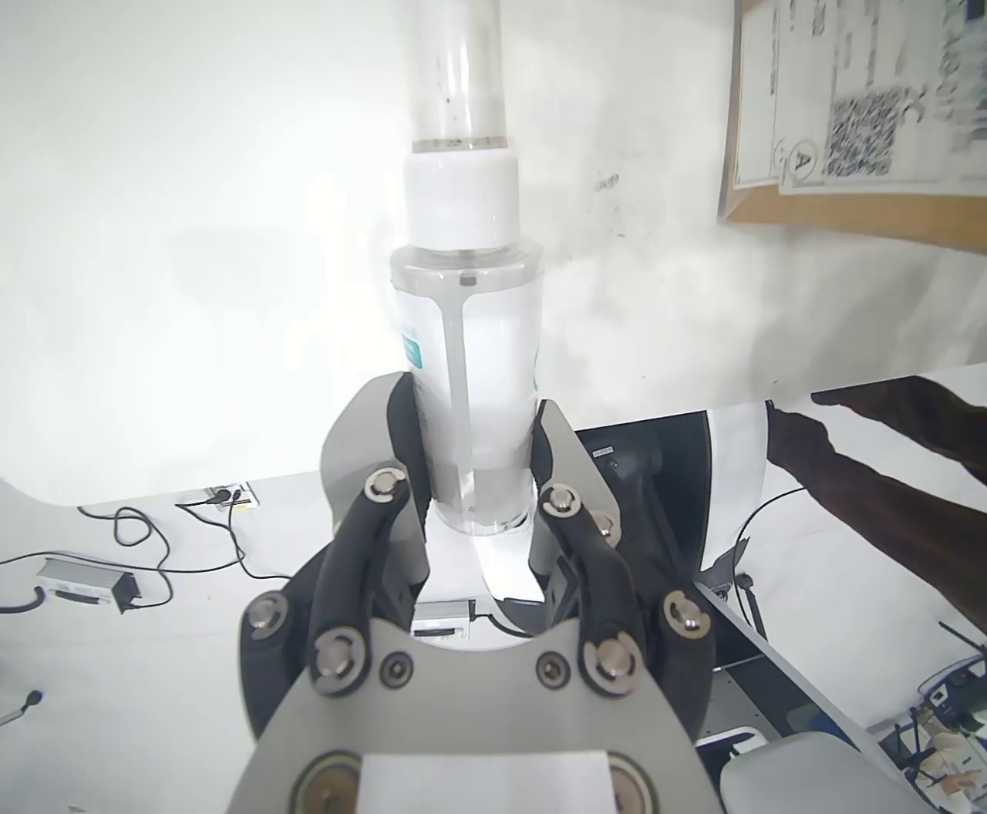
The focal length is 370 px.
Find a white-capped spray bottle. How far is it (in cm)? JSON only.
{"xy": [467, 278], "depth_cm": 8.0}
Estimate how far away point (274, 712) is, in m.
0.056
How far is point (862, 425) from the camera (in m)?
1.112
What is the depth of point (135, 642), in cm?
119.1
